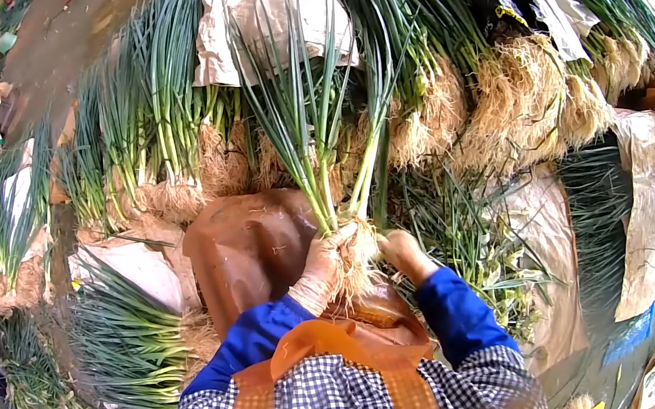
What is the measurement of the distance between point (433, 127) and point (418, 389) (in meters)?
0.473

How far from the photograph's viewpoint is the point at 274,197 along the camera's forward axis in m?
0.545

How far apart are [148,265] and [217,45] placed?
729mm

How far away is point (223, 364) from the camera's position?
0.368 metres

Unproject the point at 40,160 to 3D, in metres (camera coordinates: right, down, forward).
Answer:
(-1.622, -0.294, 1.036)

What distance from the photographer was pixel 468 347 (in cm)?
39.0

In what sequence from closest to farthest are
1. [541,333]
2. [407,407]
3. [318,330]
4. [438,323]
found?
[407,407], [318,330], [438,323], [541,333]

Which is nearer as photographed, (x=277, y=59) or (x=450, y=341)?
(x=450, y=341)

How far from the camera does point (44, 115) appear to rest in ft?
3.740

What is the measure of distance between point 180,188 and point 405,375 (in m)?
0.558

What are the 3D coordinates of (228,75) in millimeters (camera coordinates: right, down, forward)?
(-201, -276, 546)

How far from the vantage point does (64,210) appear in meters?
0.996

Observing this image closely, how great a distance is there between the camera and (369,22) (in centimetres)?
57.5

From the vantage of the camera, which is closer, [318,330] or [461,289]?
[318,330]

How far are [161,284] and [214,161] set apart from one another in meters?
0.550

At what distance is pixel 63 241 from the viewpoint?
984mm

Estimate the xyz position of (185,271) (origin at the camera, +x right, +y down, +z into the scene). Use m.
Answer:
(-0.459, 0.214, 0.849)

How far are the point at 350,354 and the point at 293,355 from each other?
73mm

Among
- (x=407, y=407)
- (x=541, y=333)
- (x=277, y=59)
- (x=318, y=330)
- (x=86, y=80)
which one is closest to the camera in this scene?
(x=407, y=407)

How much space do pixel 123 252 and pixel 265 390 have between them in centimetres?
86.0

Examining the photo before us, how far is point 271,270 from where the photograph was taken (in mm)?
534

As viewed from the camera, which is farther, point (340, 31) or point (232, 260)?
point (340, 31)

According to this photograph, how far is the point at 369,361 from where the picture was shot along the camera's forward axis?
1.022ft
